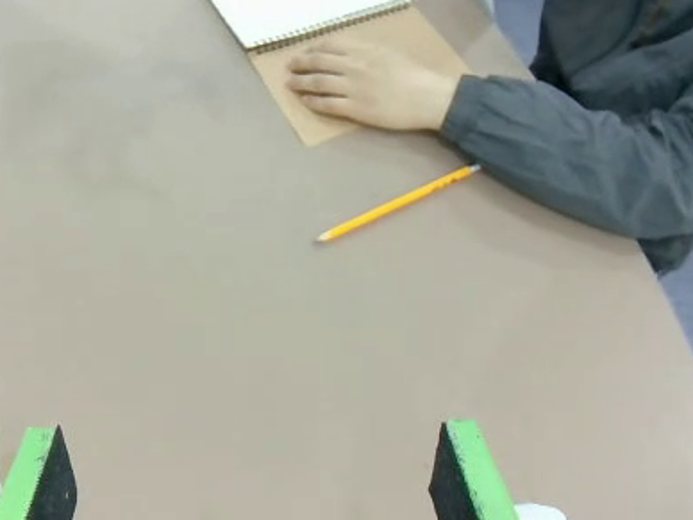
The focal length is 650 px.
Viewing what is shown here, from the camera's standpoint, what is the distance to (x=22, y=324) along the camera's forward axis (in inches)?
19.40

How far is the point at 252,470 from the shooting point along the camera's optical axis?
45.8 centimetres

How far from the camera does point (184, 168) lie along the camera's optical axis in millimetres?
581

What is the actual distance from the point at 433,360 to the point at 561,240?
0.576 feet

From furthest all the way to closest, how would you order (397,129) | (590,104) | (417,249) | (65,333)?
(590,104)
(397,129)
(417,249)
(65,333)

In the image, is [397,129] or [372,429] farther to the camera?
[397,129]

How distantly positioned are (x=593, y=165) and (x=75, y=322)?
46.5 centimetres

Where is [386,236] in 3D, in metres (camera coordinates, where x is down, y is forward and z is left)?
(-0.020, 0.565, -0.035)

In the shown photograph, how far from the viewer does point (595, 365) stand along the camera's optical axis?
0.524 meters

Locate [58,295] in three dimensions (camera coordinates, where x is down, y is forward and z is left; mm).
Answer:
(31, 509, 242)

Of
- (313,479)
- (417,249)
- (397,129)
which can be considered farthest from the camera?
(397,129)

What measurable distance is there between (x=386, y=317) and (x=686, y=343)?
28.5 cm

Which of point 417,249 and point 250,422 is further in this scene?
point 417,249

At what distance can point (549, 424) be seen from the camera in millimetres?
495

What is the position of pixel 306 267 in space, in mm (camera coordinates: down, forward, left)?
(6, 544, 34)

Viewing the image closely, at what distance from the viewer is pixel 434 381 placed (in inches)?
19.90

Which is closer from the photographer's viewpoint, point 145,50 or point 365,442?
point 365,442

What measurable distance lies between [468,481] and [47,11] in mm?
757

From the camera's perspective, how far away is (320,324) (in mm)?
520

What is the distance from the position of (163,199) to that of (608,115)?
16.44 inches

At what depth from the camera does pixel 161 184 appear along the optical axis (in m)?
0.570

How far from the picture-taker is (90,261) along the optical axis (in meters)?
0.527

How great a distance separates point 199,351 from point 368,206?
0.648ft
